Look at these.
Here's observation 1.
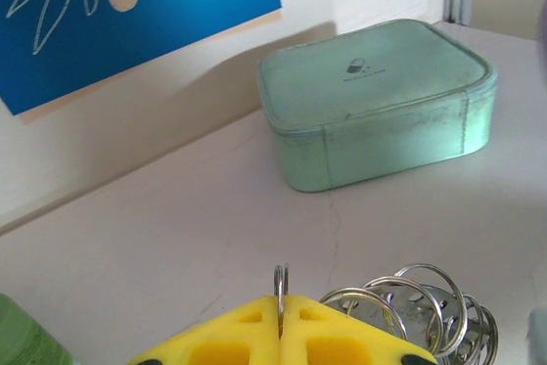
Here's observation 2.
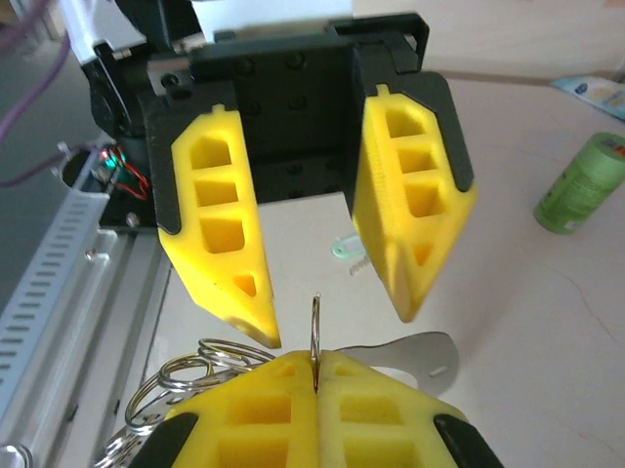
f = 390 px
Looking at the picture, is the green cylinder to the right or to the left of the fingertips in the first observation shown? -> Left.
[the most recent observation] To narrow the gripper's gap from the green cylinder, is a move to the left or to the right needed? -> Right.
